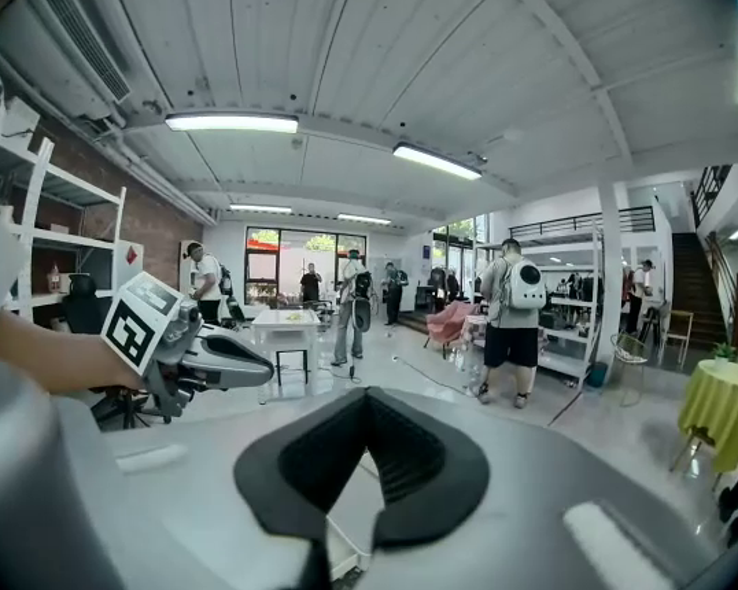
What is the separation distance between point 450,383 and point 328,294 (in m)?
3.775

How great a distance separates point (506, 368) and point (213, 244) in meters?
6.517

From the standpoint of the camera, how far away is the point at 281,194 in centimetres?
328.6

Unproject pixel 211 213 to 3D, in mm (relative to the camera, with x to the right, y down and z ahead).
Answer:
(-3831, -1957, 4122)

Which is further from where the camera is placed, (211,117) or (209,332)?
(211,117)

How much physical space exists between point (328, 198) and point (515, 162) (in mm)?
3077

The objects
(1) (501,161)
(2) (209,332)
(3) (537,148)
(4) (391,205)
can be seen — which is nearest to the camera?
(2) (209,332)

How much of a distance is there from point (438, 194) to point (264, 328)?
140.48 inches

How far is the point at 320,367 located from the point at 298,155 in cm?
292.7

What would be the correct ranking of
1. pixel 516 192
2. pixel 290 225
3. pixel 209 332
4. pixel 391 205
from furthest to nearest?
pixel 290 225, pixel 391 205, pixel 516 192, pixel 209 332

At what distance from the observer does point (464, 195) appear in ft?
11.170

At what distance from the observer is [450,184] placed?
3050mm

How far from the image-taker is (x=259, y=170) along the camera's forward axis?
270.7 cm

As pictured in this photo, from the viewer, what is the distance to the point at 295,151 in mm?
2302

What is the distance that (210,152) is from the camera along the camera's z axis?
206.3cm

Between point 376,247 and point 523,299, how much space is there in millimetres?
3931

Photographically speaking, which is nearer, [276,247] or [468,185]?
[468,185]

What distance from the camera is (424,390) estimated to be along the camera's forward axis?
2165mm

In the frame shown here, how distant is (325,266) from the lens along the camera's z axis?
203.65 inches

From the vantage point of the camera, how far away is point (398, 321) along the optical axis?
5286 mm

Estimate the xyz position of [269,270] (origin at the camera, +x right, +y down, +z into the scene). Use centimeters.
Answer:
(-250.2, -59.1, 489.7)

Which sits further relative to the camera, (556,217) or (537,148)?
(556,217)

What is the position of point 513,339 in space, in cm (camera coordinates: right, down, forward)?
(134.2, 42.5, 168.9)
